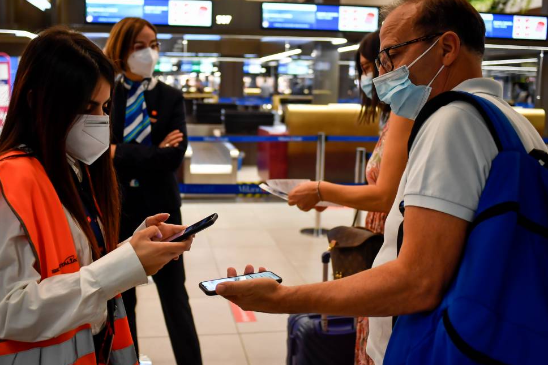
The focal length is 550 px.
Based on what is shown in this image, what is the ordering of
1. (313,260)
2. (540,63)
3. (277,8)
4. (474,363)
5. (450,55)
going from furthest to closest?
1. (540,63)
2. (277,8)
3. (313,260)
4. (450,55)
5. (474,363)

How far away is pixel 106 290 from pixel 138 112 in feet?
5.58

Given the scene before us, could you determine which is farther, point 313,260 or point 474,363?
point 313,260

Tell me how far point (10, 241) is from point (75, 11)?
709 cm

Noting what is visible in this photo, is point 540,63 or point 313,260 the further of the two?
point 540,63

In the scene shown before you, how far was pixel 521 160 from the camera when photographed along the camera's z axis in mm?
1019

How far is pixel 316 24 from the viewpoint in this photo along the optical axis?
26.9 feet

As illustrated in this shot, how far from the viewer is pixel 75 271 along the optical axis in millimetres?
1244

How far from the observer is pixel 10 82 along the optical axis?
25.9 ft

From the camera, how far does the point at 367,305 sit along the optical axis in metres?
1.13

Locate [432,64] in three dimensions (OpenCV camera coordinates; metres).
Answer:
(0.36, -0.27, 1.26)

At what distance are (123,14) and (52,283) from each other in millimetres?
6998

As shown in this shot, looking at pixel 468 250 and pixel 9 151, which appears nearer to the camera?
pixel 468 250

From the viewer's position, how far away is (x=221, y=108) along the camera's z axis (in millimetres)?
11965

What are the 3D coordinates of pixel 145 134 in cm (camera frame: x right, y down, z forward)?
(-65, -24, 278)

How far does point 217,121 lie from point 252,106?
401 cm

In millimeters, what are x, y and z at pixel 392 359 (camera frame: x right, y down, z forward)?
(245, 365, 1148)

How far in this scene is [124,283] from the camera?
122 cm

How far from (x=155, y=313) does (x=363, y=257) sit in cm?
237

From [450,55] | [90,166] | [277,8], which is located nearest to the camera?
[450,55]

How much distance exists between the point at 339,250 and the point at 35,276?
1.15 m

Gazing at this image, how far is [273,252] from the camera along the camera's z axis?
5474 millimetres

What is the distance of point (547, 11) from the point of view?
9.63 meters
